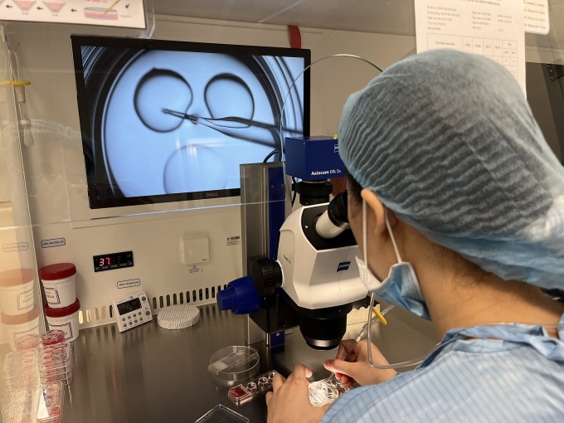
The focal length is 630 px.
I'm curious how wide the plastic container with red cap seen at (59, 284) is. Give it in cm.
5.9 cm

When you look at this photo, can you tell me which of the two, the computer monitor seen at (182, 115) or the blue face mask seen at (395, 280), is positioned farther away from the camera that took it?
the computer monitor

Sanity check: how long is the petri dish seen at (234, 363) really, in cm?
9.1 cm

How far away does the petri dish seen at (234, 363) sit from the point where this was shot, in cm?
111.5 cm

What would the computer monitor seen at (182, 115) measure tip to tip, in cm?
41.1 cm

